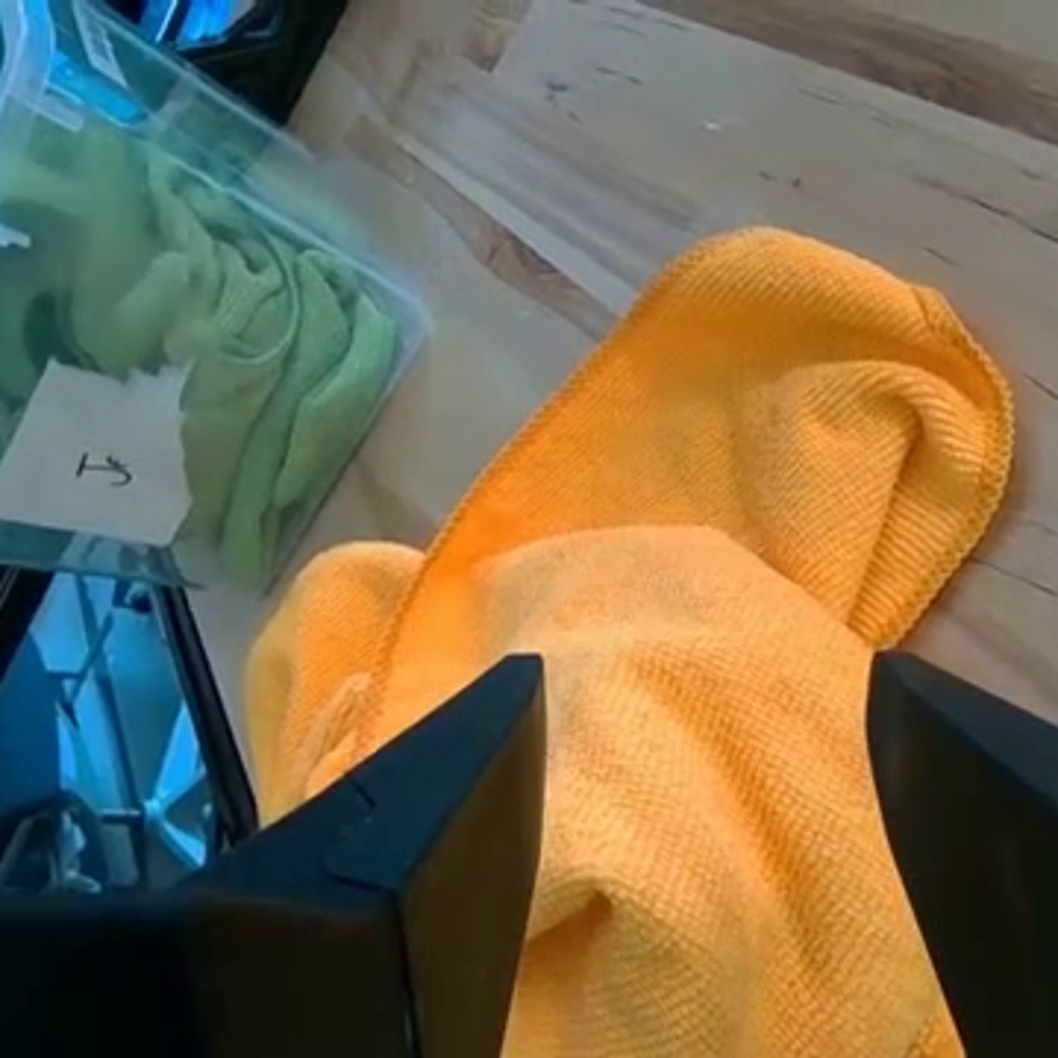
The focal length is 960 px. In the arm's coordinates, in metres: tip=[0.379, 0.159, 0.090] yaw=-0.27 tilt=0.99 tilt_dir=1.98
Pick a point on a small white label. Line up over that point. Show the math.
Small white label: pixel (92, 471)
Spot straight below the gripper: (1056, 762)
Gap right in the picture ~ -0.269 m
Gap up in the picture ~ 0.109 m
Picture right, in the arm's axes = (cos(yaw), sin(yaw)) = (cos(-0.27), sin(-0.27)) = (0.964, -0.267)
Picture up, in the arm's axes = (-sin(yaw), cos(yaw)) = (0.267, 0.964)
Move = gap right * picture right + gap up * picture up = -0.269 * (0.964, -0.267) + 0.109 * (0.267, 0.964) = (-0.230, 0.177) m
Goal = tip + move = (0.379, 0.159) + (-0.230, 0.177) = (0.149, 0.336) m
Length of the move = sqrt((-0.230)**2 + 0.177**2) = 0.290 m
Lined up before moving (within 0.02 m)? 0.290 >= 0.02, so no
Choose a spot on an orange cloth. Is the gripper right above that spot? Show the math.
Orange cloth: pixel (718, 524)
Spot straight below the gripper: (1056, 762)
Gap right in the picture ~ -0.070 m
Gap up in the picture ~ 0.063 m
Picture right, in the arm's axes = (cos(yaw), sin(yaw)) = (cos(-0.27), sin(-0.27)) = (0.964, -0.267)
Picture up, in the arm's axes = (-sin(yaw), cos(yaw)) = (0.267, 0.964)
Move = gap right * picture right + gap up * picture up = -0.070 * (0.964, -0.267) + 0.063 * (0.267, 0.964) = (-0.051, 0.079) m
Goal = tip + move = (0.379, 0.159) + (-0.051, 0.079) = (0.328, 0.238) m
Length of the move = sqrt((-0.051)**2 + 0.079**2) = 0.094 m
Lined up (within 0.02 m)? 0.094 >= 0.02, so no
